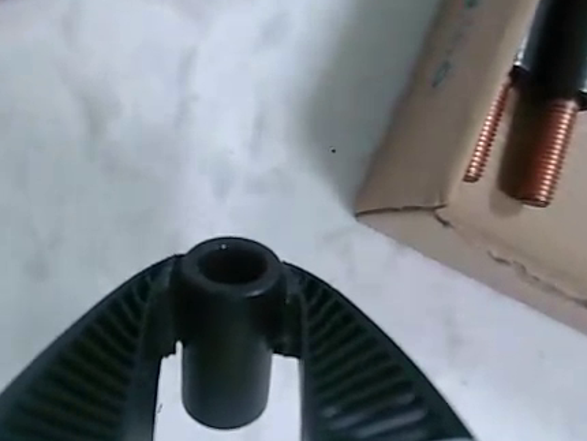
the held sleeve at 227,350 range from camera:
12 cm.
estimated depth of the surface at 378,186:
15 cm.
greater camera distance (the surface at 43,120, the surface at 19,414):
The surface at 43,120.
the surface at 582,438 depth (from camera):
18 cm.
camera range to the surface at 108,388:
9 cm.
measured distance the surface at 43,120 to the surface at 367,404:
11 cm.
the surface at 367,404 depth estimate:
9 cm.
